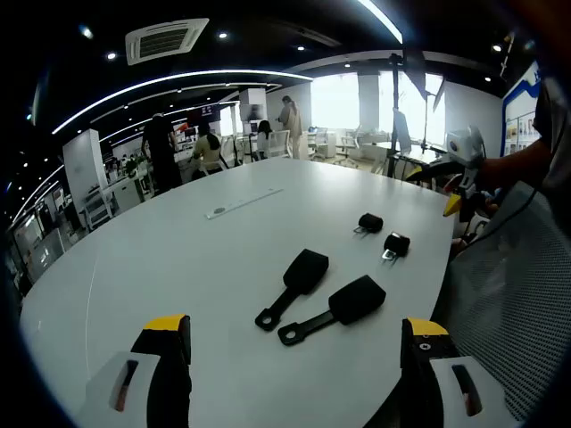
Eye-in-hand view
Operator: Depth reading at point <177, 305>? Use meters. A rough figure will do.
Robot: Approx. 0.25 m
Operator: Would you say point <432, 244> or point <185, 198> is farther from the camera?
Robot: Point <185, 198>
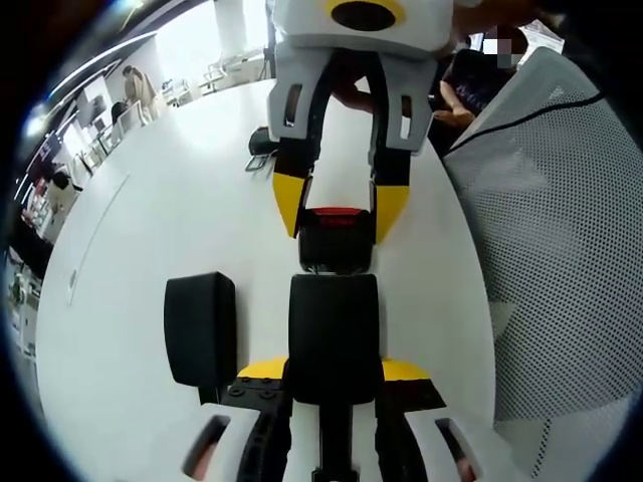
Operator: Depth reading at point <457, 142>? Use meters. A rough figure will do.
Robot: Approx. 0.20 m
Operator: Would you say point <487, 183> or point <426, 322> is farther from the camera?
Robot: Point <487, 183>
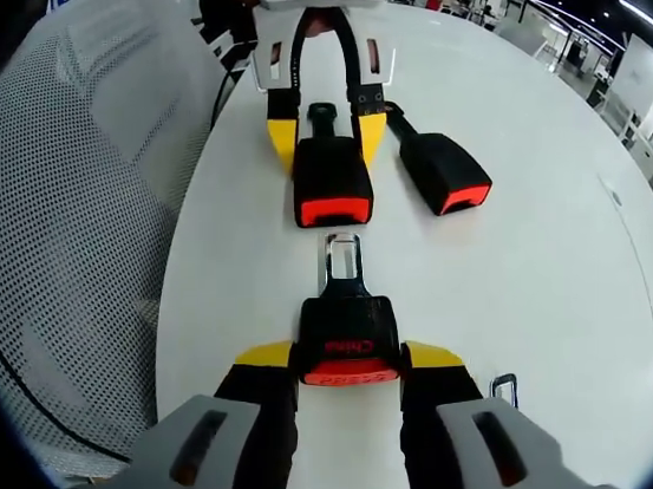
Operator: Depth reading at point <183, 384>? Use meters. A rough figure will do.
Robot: Approx. 0.12 m
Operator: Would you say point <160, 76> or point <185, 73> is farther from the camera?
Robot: Point <185, 73>
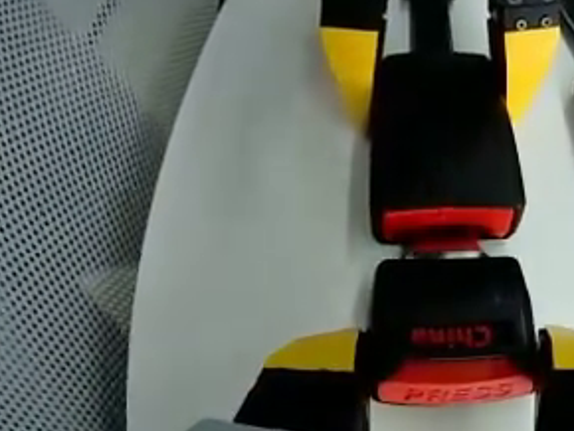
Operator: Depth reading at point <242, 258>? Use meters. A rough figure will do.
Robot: Approx. 0.16 m
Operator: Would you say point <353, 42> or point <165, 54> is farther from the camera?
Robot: Point <165, 54>
